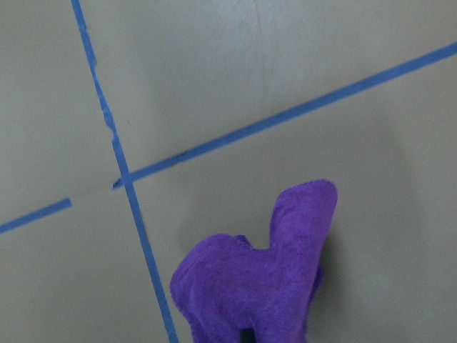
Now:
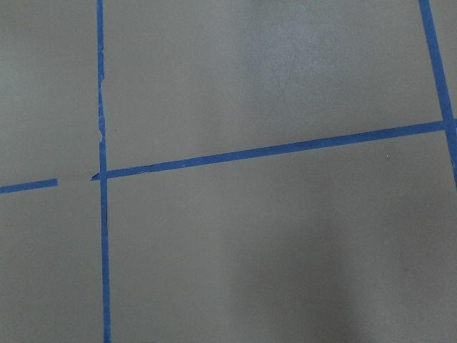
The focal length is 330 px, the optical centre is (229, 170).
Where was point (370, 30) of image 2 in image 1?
out of view
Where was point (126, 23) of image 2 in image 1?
out of view
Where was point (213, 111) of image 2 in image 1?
[246, 70]
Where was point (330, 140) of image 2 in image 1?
[399, 72]
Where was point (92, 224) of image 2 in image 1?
[127, 240]
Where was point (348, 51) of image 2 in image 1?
out of view
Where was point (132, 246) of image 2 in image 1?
[185, 253]
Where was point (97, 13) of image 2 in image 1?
out of view
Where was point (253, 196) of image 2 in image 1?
[320, 160]
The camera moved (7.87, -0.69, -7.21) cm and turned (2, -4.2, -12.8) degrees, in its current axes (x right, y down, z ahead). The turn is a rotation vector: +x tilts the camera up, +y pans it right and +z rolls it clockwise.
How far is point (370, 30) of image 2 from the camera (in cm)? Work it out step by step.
In image 1: out of view, so can't triangulate
Estimated depth ≈ 36.2 cm
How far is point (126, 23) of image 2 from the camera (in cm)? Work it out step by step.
In image 1: out of view, so can't triangulate
Estimated depth ≈ 44.8 cm
